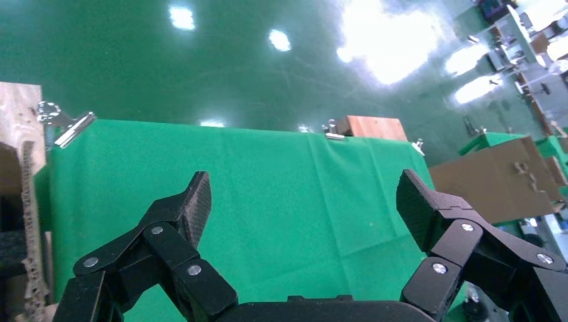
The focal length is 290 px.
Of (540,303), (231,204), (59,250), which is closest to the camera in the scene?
(540,303)

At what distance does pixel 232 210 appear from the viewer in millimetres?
582

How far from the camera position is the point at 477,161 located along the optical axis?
1.66 meters

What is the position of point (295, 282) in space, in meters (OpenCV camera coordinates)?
(0.023, 0.255, 0.633)

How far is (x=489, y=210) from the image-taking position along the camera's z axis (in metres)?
1.60

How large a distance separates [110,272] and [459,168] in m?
1.97

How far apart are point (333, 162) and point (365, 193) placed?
0.15 m

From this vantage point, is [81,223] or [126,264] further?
[81,223]

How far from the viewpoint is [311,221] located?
0.70 meters

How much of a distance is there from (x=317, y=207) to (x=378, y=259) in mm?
260

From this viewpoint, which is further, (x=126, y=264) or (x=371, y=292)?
(x=371, y=292)

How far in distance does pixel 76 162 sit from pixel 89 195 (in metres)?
0.06

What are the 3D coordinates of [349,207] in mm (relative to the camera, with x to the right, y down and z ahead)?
(177, 118, 800)

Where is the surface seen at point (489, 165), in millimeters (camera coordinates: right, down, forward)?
(1145, 5, 1612)

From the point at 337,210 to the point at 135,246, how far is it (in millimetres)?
697

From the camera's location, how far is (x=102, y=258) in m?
0.10

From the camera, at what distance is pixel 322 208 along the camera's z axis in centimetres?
73.6

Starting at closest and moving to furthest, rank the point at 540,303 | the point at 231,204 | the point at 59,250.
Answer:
the point at 540,303 → the point at 59,250 → the point at 231,204

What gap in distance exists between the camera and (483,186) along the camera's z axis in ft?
5.35

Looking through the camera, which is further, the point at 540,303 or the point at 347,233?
the point at 347,233

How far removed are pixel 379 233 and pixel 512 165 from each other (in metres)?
1.19

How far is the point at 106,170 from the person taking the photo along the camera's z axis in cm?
46.2

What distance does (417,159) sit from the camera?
110.5 centimetres
